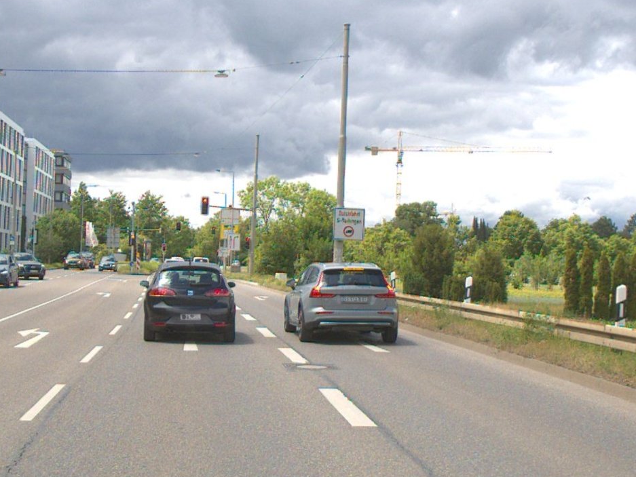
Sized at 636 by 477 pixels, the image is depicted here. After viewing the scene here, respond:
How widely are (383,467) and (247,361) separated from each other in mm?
8343

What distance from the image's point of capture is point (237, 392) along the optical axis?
41.8ft

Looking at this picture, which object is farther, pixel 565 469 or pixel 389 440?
pixel 389 440

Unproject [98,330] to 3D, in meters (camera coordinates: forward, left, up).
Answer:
(22.67, 4.60, -1.84)

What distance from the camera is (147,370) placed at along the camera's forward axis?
1497cm

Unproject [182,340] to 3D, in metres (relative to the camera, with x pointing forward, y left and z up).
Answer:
(20.41, 2.55, -1.83)

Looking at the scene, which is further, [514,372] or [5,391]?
[514,372]

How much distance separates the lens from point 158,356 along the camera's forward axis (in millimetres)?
17100

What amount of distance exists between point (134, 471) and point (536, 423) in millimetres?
4486

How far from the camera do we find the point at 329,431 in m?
9.97

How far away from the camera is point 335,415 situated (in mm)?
10993

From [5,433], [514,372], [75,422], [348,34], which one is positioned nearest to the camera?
[5,433]

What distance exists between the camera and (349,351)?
18.6 m

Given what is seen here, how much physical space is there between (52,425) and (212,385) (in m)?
3.59

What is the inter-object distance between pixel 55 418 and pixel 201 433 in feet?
5.83

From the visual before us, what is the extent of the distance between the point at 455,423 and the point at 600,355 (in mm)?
4912

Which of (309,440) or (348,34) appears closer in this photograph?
(309,440)

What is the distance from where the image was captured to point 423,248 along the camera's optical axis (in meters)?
73.6

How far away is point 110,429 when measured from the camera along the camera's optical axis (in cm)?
974

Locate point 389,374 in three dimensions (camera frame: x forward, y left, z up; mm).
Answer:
(14826, -950, -1741)

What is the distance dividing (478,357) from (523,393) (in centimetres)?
477

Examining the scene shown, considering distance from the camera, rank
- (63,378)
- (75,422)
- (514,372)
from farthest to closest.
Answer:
(514,372)
(63,378)
(75,422)

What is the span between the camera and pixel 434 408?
455 inches
